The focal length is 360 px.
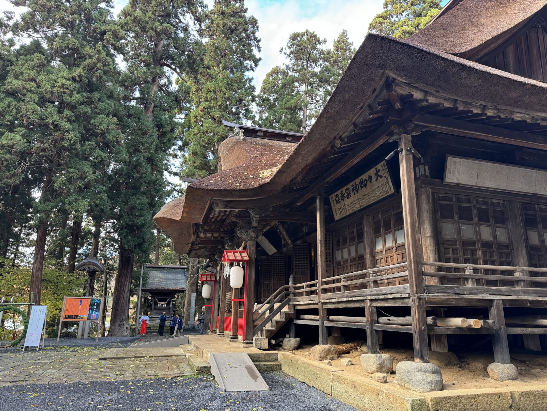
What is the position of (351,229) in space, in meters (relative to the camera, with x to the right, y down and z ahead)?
(1.94, 0.60, 8.95)

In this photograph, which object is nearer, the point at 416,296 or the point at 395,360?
the point at 416,296

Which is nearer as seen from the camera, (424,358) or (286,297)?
(424,358)

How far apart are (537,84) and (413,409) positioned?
4.42 meters

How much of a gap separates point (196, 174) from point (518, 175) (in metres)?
18.0

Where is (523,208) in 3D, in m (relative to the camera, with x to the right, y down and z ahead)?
(5.01, 0.07, 7.18)

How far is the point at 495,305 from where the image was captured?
16.7ft

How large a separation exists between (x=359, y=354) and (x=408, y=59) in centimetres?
522

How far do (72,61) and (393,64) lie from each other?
20346 mm

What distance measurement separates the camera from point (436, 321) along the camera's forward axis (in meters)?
4.69

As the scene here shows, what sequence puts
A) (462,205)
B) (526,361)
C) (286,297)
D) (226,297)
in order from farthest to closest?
(226,297) → (286,297) → (462,205) → (526,361)

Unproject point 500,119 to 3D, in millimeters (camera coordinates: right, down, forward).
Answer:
(3484, -1318, 5512)

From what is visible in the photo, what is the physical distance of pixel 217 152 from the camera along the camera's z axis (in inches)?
875

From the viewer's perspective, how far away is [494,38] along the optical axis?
6531 mm

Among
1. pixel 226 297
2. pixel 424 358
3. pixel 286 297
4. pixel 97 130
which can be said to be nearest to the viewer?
pixel 424 358

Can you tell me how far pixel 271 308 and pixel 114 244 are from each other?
17295 mm

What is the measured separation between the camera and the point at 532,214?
7.22m

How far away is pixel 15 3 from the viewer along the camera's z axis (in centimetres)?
1906

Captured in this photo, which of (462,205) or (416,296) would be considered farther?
(462,205)

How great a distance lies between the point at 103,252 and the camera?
25.4m

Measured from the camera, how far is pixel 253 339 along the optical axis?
8.49 meters

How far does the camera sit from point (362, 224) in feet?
27.3

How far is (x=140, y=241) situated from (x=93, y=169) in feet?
15.1
